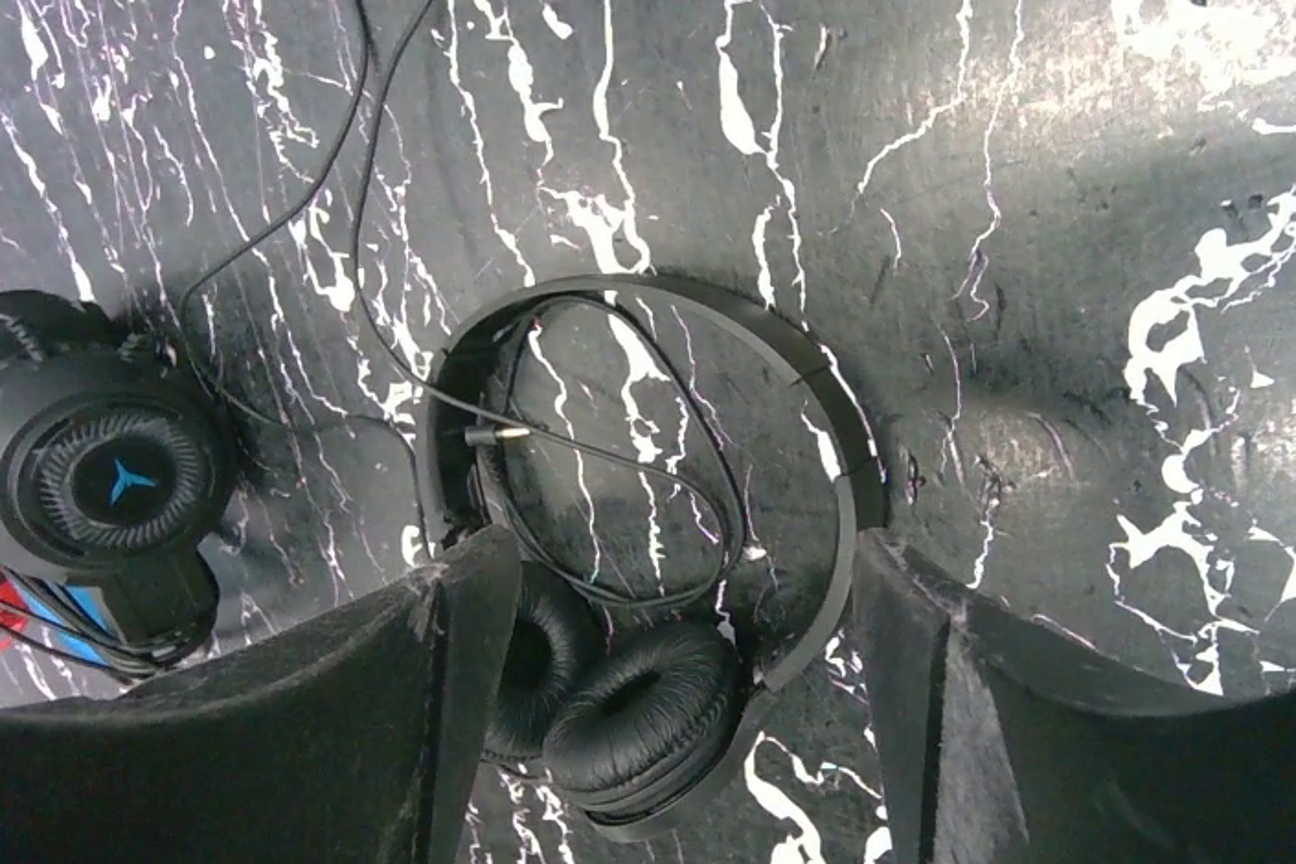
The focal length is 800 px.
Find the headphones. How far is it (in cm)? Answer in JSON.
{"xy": [85, 431], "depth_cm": 31.2}
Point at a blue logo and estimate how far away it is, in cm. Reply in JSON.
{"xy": [127, 478], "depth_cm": 32.7}
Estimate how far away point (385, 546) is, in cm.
35.2
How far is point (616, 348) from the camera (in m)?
0.262
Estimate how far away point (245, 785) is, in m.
0.062
